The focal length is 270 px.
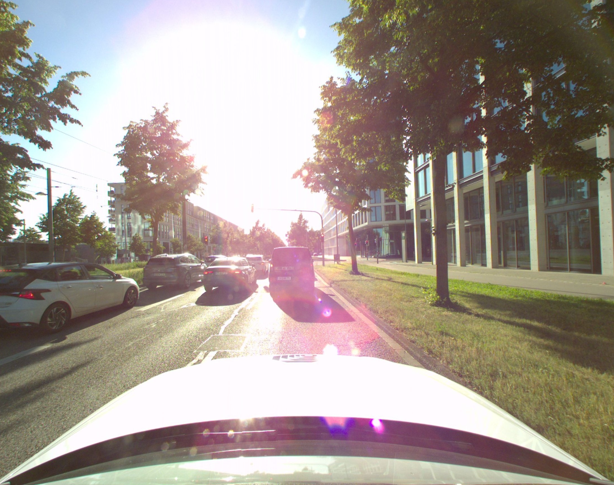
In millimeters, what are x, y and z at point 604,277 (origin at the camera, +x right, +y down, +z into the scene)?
(12880, 1522, 12671)

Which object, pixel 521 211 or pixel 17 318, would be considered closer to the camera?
pixel 17 318

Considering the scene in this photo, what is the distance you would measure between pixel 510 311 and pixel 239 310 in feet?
21.1

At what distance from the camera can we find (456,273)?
18.0m

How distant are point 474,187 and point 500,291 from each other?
708 inches

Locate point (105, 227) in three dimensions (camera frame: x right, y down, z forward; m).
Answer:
(-20.00, -1.48, 25.80)

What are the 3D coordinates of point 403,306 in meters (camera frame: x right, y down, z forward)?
(2.33, 1.56, 6.77)

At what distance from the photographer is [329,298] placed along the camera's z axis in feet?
29.7

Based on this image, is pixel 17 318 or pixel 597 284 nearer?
pixel 17 318

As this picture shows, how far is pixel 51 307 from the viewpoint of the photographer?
523 centimetres

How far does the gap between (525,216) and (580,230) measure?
3.52 metres

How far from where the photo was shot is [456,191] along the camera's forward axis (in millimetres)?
24841

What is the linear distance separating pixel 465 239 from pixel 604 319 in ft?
67.3

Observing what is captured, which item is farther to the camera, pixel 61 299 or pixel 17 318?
pixel 61 299

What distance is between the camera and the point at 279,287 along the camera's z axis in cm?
1049

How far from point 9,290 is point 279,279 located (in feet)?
22.8

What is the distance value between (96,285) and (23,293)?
1.60 m

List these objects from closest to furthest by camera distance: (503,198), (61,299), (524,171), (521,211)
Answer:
1. (61,299)
2. (524,171)
3. (521,211)
4. (503,198)

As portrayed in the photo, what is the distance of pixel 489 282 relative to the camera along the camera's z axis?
42.8ft

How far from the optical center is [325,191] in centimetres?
1535

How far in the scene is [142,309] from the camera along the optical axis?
7465 mm

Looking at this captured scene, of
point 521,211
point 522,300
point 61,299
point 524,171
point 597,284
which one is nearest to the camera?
point 61,299

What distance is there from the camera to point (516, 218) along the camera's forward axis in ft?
69.2
